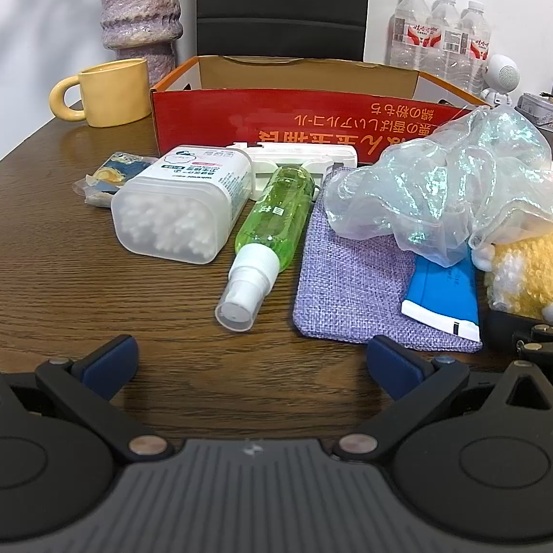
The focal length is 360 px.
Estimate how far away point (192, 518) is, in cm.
4.1
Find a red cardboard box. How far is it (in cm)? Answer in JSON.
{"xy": [214, 100], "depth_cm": 25.6}
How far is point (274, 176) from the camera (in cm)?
23.0
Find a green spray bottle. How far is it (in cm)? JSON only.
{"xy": [270, 232], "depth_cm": 17.7}
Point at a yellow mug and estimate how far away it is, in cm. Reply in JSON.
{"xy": [115, 89], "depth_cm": 38.7}
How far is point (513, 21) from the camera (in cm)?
48.9
